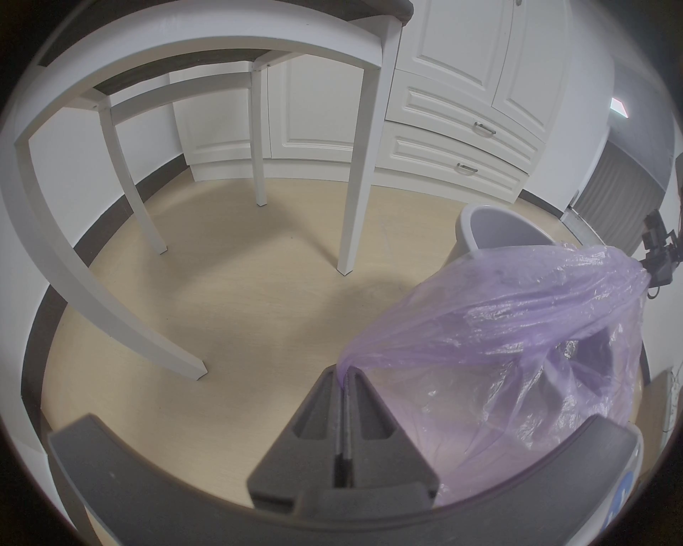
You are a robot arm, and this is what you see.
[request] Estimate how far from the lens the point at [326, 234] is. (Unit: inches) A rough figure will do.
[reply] 19 inches
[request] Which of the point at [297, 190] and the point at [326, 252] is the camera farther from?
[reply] the point at [297, 190]
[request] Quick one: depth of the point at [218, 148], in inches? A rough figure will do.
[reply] 22 inches
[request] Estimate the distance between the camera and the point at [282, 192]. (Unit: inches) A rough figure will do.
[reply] 24 inches
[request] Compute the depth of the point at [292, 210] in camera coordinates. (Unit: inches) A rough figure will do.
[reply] 21 inches
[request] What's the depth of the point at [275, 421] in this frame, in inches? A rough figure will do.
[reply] 8 inches
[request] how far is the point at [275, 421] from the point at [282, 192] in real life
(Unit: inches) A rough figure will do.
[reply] 26 inches
